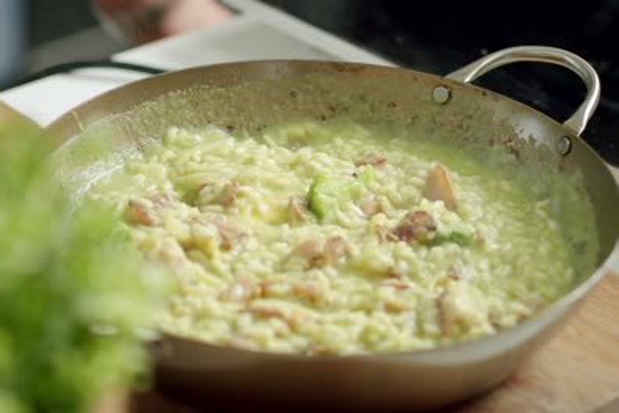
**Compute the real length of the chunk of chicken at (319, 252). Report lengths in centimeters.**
Roughly 3.0 cm.

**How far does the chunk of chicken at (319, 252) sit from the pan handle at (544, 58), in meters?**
Somewhere around 0.193 m.

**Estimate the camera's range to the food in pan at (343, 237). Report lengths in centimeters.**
It's 87.4 cm away.

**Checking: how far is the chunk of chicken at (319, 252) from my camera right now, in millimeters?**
I'd say 853 mm.

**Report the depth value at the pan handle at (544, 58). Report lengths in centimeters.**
The depth is 95.1 cm.

